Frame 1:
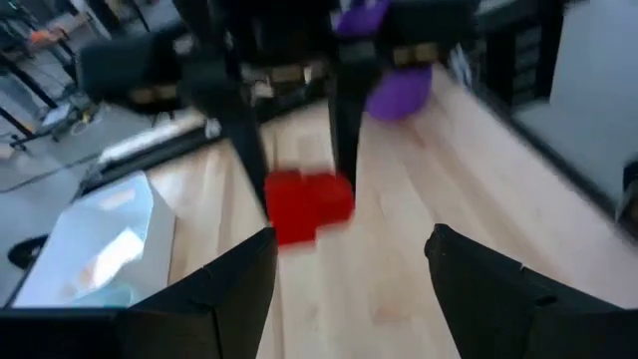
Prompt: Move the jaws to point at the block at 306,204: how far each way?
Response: To point right at the block at 306,204, I need to shift 0.017 m left and 0.000 m up.

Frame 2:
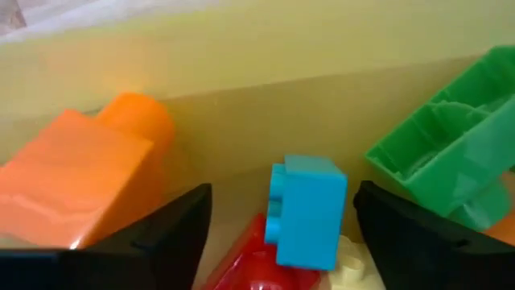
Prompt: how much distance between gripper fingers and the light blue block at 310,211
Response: The separation between the fingertips and the light blue block at 310,211 measures 0.030 m.

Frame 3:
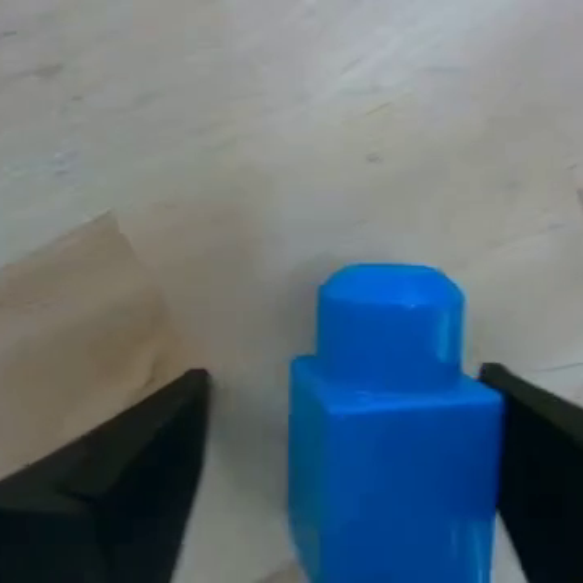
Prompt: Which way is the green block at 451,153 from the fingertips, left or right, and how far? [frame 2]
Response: The sideways correction needed to align the end effector with the green block at 451,153 is 0.048 m right.

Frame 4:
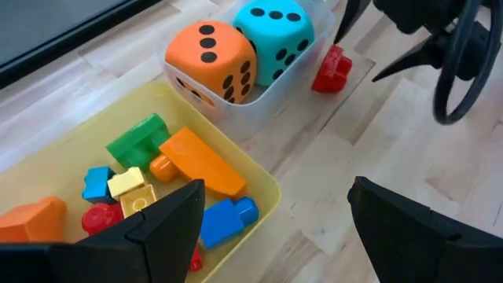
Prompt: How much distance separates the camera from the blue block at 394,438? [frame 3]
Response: The blue block at 394,438 has a depth from the camera of 0.083 m.

